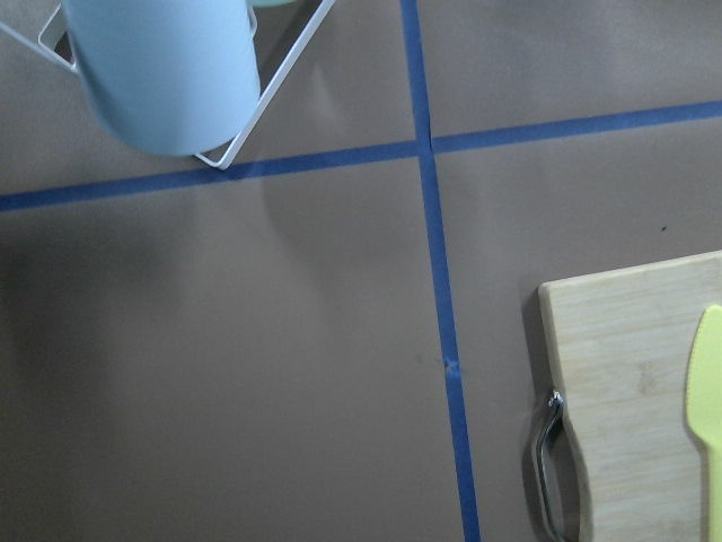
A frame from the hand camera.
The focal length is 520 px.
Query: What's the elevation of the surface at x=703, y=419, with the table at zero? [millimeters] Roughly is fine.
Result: 18 millimeters.
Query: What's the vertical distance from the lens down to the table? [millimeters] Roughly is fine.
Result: 314 millimeters.
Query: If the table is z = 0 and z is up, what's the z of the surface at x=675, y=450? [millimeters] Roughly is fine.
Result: 16 millimeters.
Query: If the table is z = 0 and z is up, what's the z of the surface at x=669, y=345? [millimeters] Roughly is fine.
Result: 16 millimeters.
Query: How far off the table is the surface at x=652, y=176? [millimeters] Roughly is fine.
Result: 0 millimeters.
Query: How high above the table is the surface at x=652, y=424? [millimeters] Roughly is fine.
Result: 16 millimeters.
